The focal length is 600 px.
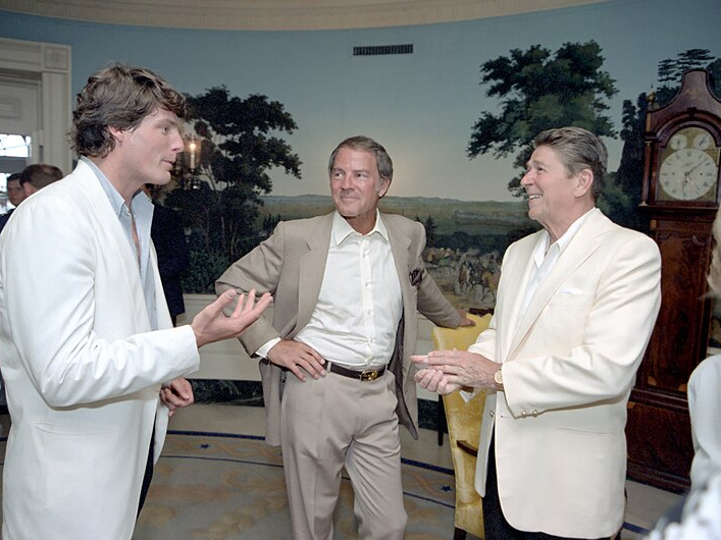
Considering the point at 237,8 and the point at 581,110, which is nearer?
the point at 581,110

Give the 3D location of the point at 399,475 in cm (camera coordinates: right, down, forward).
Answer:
(17, 91, 264)

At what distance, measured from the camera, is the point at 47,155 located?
5778 millimetres

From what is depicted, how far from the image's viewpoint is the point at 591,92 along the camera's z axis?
4980 millimetres

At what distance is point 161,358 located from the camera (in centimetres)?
144

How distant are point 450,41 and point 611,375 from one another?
446 centimetres

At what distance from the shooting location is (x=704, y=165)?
3.74 metres

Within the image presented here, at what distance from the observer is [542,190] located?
2.13 metres

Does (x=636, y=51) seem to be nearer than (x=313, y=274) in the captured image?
No

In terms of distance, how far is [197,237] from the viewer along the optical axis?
20.0ft

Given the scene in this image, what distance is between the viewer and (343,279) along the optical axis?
2.60m

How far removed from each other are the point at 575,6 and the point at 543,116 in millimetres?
925

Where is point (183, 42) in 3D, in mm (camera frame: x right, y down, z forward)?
(-1769, -2272, 5951)

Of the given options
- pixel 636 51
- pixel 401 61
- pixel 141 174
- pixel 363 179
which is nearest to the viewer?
pixel 141 174

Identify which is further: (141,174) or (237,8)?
(237,8)

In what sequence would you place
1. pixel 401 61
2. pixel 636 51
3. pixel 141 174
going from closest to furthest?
1. pixel 141 174
2. pixel 636 51
3. pixel 401 61

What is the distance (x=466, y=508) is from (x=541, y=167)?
168cm

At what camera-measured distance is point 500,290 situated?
2.34 m

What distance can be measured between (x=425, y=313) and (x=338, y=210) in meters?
0.79

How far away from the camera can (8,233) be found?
142 centimetres

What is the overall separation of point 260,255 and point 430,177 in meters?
3.34

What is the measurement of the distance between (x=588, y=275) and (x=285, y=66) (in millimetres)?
4774

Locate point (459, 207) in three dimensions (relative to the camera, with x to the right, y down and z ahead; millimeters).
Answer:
(925, -586, 5601)
